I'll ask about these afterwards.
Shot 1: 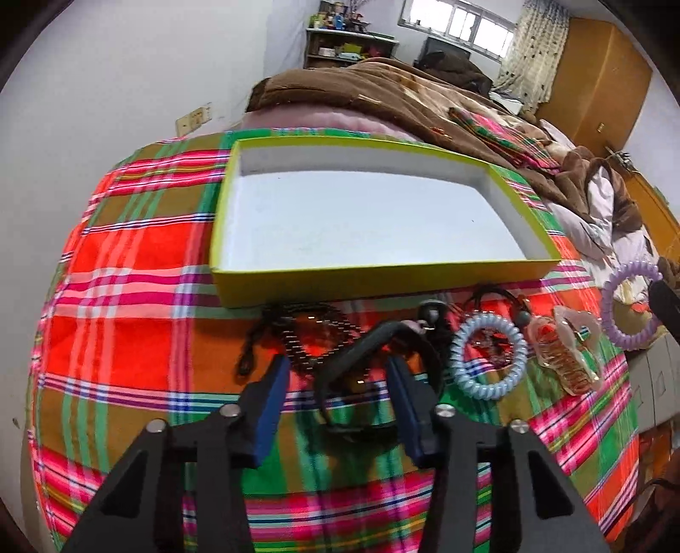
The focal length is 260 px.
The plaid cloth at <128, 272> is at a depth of 13.8 centimetres.
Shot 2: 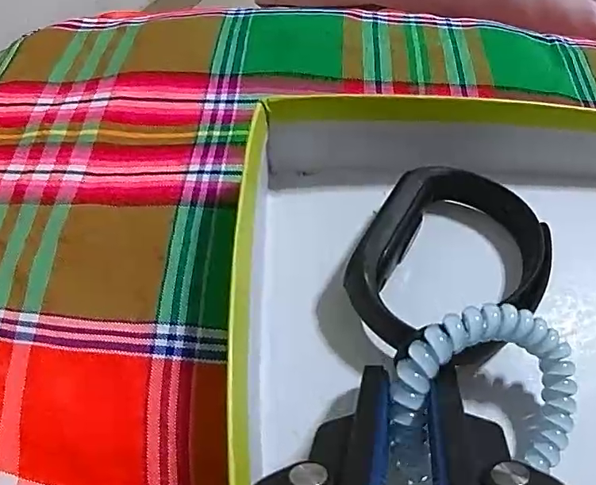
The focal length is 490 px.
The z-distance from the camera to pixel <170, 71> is 19.9 centimetres.
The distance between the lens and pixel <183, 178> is 17.1 centimetres.
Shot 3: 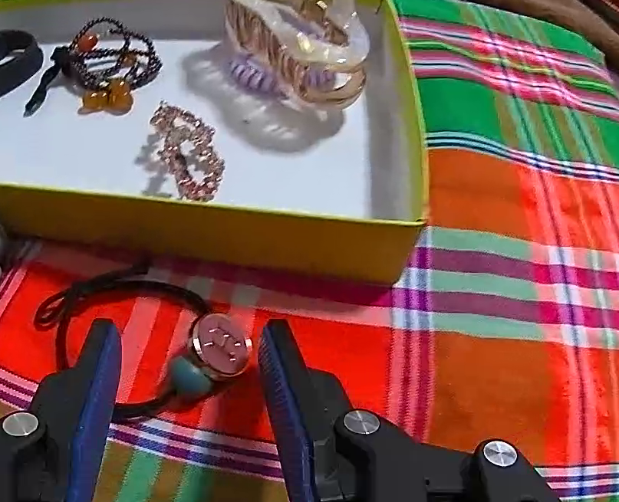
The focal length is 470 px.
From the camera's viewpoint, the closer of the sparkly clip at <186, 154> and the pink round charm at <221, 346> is the pink round charm.
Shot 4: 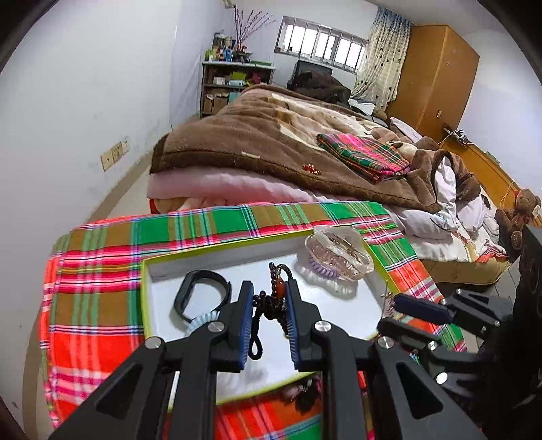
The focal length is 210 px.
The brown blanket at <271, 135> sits 53.7 centimetres from the camera.
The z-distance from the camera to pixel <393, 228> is 36.1 centimetres.
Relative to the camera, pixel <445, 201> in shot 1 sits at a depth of 22.9 centimetres.
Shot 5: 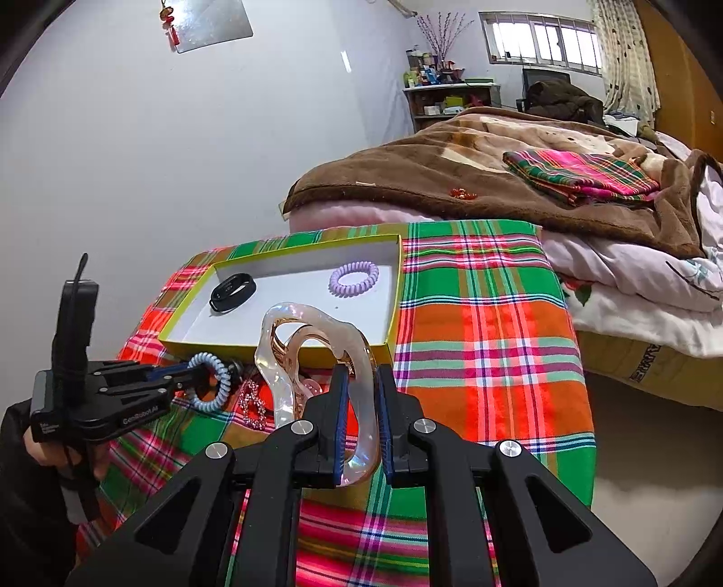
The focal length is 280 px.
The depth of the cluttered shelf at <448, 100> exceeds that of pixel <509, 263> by 145.9 centimetres.
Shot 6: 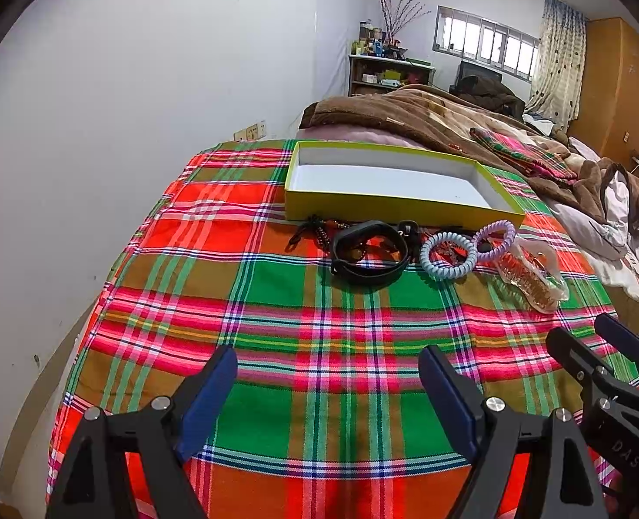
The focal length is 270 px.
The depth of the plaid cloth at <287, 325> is 18.2 centimetres.
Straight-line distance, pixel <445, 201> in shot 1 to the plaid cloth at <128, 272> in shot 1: 27.7 centimetres.
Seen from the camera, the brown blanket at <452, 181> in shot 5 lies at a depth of 51.3 centimetres.
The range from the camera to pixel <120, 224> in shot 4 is 24.7 centimetres.
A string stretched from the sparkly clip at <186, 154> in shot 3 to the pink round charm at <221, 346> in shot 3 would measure 8.7 centimetres.
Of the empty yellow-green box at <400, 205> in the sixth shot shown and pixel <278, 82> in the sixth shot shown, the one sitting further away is pixel <278, 82> in the sixth shot shown.
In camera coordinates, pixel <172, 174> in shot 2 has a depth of 17.2 centimetres.
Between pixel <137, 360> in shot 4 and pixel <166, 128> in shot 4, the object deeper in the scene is pixel <166, 128> in shot 4.
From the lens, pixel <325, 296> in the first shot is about 14.3 centimetres away.
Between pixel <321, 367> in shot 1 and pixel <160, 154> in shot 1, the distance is 30.0 centimetres.
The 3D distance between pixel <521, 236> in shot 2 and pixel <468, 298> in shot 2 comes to 2.7 centimetres.
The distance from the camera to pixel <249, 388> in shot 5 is 22.3 centimetres.
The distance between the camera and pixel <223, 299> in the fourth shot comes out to 21.3 centimetres.
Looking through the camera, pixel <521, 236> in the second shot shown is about 14.2 centimetres away.
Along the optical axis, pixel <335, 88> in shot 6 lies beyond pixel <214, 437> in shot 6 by 172.0 centimetres.
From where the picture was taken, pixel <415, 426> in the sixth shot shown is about 12.7 centimetres away.
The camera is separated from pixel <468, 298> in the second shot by 14.1 centimetres.
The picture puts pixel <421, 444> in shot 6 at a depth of 11.7 centimetres.
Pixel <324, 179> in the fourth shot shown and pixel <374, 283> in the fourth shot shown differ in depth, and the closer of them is pixel <374, 283> in the fourth shot shown.
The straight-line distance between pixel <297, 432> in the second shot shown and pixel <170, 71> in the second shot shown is 15.5 centimetres.
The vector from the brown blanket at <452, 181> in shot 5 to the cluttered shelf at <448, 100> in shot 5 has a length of 192.0 centimetres.
